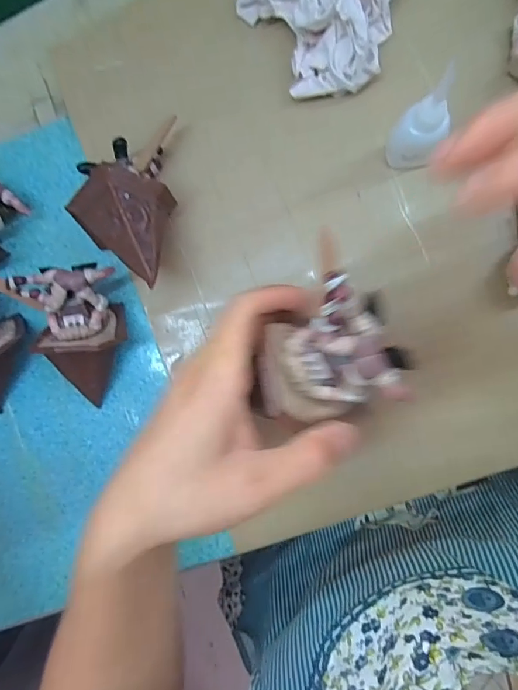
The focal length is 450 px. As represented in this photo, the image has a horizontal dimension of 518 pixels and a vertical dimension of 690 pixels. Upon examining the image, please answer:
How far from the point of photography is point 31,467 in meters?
0.353

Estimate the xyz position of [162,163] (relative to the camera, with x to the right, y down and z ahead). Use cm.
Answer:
(-7.0, -13.2, 32.7)

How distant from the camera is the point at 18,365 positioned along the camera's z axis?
1.156ft

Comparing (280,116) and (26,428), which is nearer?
(280,116)

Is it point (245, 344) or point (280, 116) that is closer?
point (245, 344)

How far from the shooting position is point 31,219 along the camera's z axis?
344 millimetres

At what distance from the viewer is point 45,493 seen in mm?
356

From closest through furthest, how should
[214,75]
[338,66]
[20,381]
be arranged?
1. [338,66]
2. [214,75]
3. [20,381]

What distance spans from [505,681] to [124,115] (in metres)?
0.395

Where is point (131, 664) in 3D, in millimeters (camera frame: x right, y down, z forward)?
(-71, 178, 251)

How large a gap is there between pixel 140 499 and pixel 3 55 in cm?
36.1

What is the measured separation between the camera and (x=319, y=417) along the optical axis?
216mm

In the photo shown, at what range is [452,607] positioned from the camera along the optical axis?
19.4 cm

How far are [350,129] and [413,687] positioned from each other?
0.996 feet

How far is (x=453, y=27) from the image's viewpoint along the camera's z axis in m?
0.300

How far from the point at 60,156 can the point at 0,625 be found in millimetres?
378

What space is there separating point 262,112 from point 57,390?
0.838ft

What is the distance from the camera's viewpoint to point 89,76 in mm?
335

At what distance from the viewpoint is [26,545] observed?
0.362m

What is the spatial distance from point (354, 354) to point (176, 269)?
0.183 meters

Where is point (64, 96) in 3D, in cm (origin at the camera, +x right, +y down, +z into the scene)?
(-14.8, -18.9, 34.2)

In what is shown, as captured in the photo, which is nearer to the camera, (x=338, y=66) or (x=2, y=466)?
(x=338, y=66)

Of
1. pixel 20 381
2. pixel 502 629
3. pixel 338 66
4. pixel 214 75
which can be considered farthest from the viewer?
pixel 20 381
